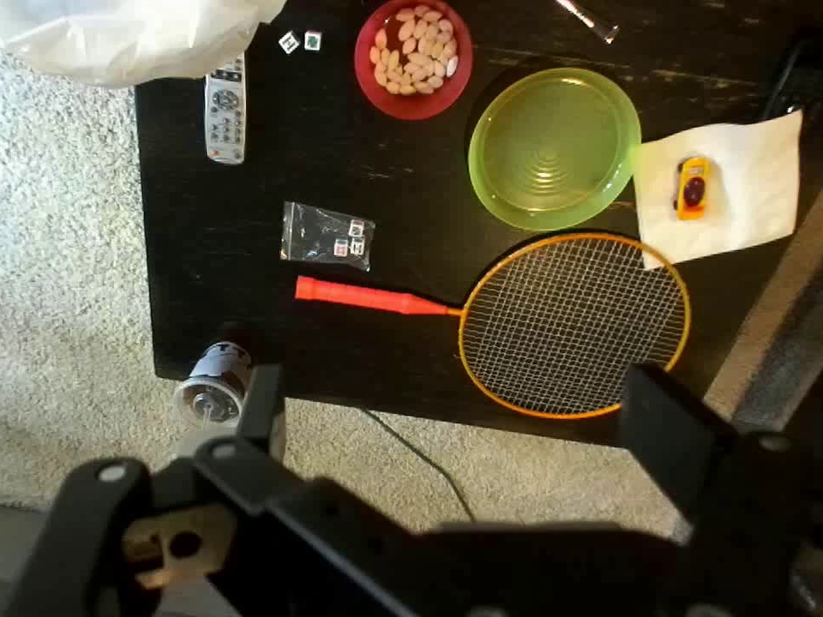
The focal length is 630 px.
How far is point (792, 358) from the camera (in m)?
1.20
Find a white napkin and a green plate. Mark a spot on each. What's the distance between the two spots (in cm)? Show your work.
White napkin: at (753, 167), depth ≈ 71.5 cm
Green plate: at (543, 140), depth ≈ 72.6 cm
Difference across the image ≈ 23.8 cm
Depth difference = 72.6 - 71.5 = 1.1 cm
Total distance = sqrt(difference across the image^2 + depth difference^2) = sqrt(23.8^2 + 1.1^2) = 23.8 cm
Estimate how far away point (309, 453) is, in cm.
162.8
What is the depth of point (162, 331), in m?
0.95
